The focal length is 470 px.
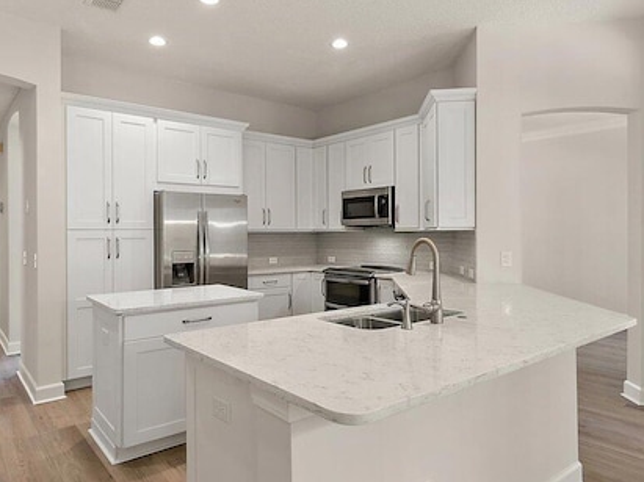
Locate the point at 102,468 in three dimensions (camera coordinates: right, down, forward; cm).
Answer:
(-124, 128, 260)

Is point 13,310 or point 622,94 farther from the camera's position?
point 13,310

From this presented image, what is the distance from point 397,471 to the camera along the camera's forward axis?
1.61m

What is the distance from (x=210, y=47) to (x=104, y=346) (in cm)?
273

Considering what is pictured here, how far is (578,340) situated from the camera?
5.89ft

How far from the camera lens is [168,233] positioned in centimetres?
430

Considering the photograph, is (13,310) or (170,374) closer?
(170,374)

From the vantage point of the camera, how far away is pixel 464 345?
1.71 meters

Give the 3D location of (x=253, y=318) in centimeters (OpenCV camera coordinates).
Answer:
(-46, 51, 310)

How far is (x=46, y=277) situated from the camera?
145 inches

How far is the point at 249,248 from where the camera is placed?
18.6ft

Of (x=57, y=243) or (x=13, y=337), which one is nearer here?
(x=57, y=243)

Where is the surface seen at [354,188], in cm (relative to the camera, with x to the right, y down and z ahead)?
(36, -59, 532)

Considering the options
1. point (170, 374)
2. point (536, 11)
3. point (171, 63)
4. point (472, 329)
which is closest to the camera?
point (472, 329)

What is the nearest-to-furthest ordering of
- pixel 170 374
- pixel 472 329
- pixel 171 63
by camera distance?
pixel 472 329 → pixel 170 374 → pixel 171 63

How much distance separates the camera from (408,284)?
359 cm

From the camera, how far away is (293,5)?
3.44 m

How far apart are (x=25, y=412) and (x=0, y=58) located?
8.64 ft

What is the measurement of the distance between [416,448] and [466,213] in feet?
8.42

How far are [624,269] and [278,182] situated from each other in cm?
461

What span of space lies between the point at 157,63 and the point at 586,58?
3.73 meters

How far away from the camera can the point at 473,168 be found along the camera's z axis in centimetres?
391

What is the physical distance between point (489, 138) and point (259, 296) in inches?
88.4
